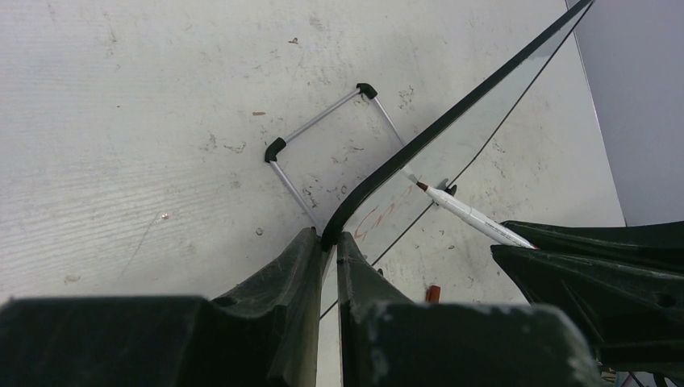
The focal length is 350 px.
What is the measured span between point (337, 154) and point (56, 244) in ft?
0.796

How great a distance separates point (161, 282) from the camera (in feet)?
0.864

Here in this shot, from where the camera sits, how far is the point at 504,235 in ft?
0.683

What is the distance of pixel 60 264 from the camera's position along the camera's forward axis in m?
0.234

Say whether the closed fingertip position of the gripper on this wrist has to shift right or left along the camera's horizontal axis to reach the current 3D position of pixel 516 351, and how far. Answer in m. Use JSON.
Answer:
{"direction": "right", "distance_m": 0.021}

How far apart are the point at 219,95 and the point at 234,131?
0.034 meters

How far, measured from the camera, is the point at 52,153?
0.240m

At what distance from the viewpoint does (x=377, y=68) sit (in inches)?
16.19

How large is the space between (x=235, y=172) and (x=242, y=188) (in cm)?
1.4

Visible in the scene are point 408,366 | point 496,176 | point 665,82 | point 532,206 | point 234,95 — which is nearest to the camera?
point 408,366

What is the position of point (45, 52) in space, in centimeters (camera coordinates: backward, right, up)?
(-24.6, -21.0, 10.3)

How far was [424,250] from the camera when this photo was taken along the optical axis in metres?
0.409

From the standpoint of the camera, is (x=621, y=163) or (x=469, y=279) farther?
(x=621, y=163)

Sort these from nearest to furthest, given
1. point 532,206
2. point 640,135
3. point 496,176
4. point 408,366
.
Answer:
point 408,366, point 496,176, point 532,206, point 640,135

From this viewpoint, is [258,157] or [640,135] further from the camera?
[640,135]

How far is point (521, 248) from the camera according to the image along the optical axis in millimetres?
204

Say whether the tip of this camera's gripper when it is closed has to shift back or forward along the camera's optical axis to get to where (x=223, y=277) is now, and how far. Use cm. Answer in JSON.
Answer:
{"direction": "forward", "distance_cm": 13.8}

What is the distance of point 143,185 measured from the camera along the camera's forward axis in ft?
0.873

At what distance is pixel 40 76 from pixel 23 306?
0.956ft

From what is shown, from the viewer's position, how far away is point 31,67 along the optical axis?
0.241 meters

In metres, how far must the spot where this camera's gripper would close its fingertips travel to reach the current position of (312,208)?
0.191

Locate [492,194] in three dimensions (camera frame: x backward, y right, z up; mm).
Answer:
(-490, 215, 5)

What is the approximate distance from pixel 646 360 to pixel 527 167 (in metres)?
0.398

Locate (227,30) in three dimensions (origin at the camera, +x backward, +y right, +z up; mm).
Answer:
(-320, -104, 155)

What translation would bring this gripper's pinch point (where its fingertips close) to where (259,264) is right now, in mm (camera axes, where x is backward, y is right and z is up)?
(-155, -65, -41)

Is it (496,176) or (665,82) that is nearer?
(496,176)

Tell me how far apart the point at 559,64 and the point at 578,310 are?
2.018ft
